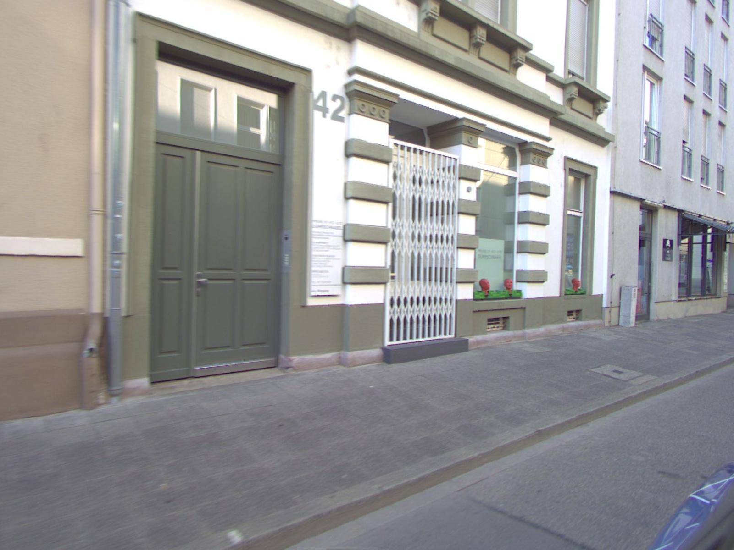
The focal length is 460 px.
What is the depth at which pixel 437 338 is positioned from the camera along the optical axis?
6888 mm

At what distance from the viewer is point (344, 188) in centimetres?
593

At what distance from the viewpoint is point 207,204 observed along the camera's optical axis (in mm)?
4933

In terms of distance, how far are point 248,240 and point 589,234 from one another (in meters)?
8.26

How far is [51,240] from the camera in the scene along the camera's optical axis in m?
3.85

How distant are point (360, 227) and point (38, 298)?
356cm

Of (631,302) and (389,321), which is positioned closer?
(389,321)

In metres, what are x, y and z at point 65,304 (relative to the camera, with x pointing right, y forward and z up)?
(-2.71, 3.94, -0.26)

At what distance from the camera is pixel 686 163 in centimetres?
1422

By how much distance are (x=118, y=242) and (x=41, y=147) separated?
0.99 m

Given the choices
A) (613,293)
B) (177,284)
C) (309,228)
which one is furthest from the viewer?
(613,293)

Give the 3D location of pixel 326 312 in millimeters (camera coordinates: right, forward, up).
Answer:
(-516, 5783, -457)

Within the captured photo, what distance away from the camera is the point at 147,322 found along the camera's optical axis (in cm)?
454

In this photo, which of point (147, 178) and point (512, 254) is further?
point (512, 254)

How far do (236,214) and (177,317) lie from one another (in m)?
1.30

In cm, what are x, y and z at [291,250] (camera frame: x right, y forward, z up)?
(-90, 541, 29)

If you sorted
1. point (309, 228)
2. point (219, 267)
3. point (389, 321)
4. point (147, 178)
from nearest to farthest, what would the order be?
point (147, 178)
point (219, 267)
point (309, 228)
point (389, 321)

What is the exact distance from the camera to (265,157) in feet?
17.6

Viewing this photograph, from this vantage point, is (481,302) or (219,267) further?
(481,302)

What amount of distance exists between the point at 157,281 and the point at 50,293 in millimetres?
976

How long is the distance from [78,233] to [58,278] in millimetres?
431

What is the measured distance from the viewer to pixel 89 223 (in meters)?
4.03

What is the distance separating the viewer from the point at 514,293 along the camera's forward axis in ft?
27.7
